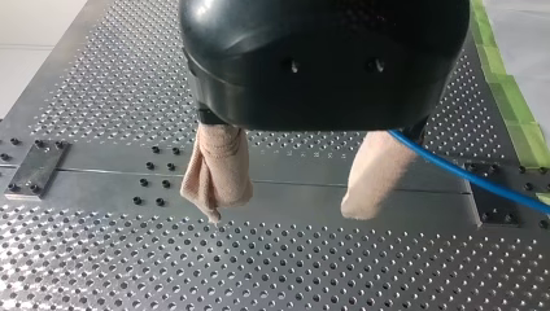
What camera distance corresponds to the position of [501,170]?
1.841 ft

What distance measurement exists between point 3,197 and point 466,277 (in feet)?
1.96

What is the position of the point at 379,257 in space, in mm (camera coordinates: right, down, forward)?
(121, 108, 478)

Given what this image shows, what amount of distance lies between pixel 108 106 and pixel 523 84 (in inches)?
27.60

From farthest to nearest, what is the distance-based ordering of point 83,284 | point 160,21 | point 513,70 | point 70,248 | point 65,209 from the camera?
point 160,21, point 513,70, point 65,209, point 70,248, point 83,284

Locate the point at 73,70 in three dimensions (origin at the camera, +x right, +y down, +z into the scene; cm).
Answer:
(-36.2, -17.1, 69.6)

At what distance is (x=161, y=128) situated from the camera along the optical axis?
2.001 ft

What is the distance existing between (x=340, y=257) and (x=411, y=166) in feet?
0.60

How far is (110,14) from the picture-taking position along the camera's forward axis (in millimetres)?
809

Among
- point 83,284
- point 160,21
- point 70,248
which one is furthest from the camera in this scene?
point 160,21

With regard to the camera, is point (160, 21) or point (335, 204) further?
point (160, 21)

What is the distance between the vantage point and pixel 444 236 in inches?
19.52

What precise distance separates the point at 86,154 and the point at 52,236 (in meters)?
0.13

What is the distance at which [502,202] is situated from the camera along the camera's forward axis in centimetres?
52.4

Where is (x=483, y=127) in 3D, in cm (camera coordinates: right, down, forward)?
(31.7, -6.2, 61.5)

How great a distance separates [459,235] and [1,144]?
65.5 centimetres

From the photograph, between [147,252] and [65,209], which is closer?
[147,252]

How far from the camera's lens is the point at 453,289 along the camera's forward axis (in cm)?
45.5

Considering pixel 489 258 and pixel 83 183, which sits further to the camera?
pixel 83 183

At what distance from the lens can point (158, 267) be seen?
0.47 meters

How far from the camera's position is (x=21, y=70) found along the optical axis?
1685 millimetres

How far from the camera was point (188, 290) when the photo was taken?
44.8 centimetres

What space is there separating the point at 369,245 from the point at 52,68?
2.028ft
